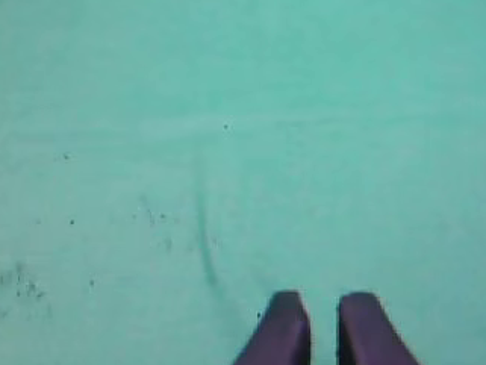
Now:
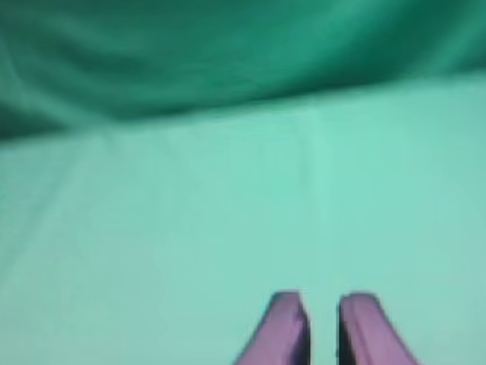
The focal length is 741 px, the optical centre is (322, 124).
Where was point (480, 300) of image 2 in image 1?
[436, 79]
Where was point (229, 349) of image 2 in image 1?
[155, 126]
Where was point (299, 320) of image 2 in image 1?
on the gripper
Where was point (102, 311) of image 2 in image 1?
[12, 92]
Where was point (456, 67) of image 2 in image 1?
out of view
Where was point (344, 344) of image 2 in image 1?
on the gripper
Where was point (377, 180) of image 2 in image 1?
out of view
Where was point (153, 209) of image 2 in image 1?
out of view
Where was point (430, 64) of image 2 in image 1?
out of view
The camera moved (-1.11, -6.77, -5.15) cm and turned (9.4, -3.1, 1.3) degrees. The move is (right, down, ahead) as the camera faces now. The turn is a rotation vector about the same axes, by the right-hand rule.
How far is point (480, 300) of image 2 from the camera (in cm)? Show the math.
Match in image 1: (436, 79)
Lens distortion: small
Corrected for the turn = (436, 79) rotated by (-9.4, 3.1, -1.3) degrees = (478, 198)
Shift in y = 198 − 300 = -102 px
Pixels from centre = 198 − 124 = 74 px
Depth = (focal length × move down − pixels from centre × move ahead) / shift = (741 × (-6.77) − 74 × (-5.15)) / (-102) = (-5016.57 − (-381.1)) / (-102) = -4635.47 / (-102) = 45.4 cm
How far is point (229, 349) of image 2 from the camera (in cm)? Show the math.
Match in image 1: (155, 126)
Lens distortion: small
Corrected for the turn = (155, 126) rotated by (-9.4, 3.1, -1.3) degrees = (196, 251)
Shift in y = 251 − 349 = -98 px
Pixels from centre = 251 − 124 = 127 px
Depth = (focal length × move down − pixels from centre × move ahead) / shift = (741 × (-6.77) − 127 × (-5.15)) / (-98) = (-5016.57 − (-654.05)) / (-98) = -4362.52 / (-98) = 44.5 cm
